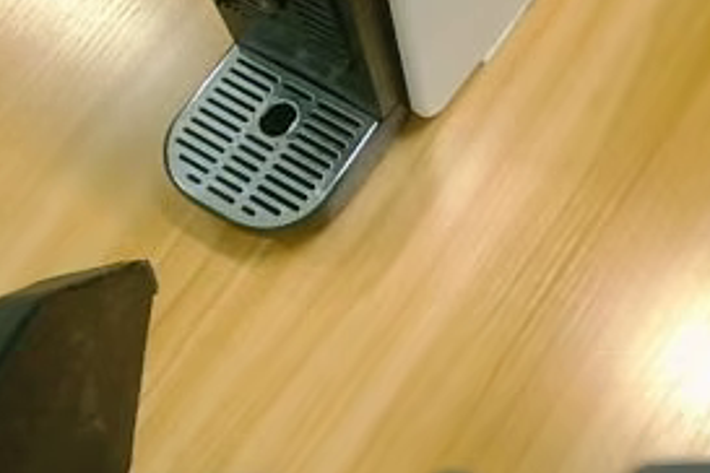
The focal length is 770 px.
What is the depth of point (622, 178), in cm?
35.8
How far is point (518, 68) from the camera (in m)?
0.379
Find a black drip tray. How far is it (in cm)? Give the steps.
Location: (266, 144)
Opposite edges: (227, 217), (308, 80)
Size in the image = √((308 − 227)² + (217 − 80)²) = 159 px
Physical size ≈ 7.4 cm
Distance = focal length × physical size ÷ size in the image = 770 × 7.4 ÷ 159 = 35.8 cm
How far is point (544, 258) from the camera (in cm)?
34.9
